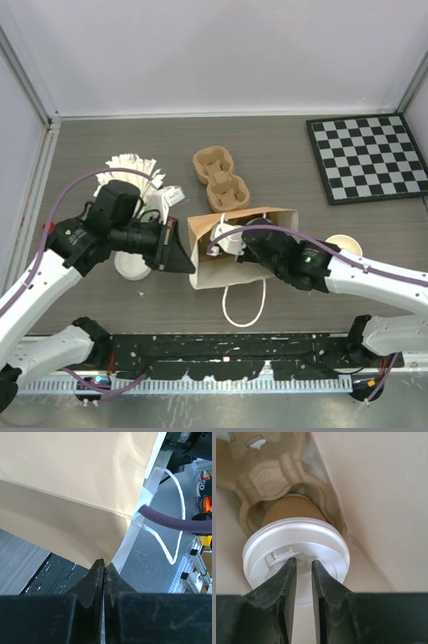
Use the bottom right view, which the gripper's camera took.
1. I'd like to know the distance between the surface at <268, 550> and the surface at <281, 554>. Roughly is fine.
10 mm
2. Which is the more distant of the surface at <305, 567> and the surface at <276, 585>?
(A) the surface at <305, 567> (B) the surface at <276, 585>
(A)
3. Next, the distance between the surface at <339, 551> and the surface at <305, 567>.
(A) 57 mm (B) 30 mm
(B)
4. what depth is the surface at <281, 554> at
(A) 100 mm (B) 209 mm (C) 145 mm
(C)
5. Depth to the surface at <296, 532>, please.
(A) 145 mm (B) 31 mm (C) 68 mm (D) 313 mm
(A)
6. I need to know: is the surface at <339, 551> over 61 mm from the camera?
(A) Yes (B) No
(A)
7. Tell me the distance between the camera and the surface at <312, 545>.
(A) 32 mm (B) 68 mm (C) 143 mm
(C)
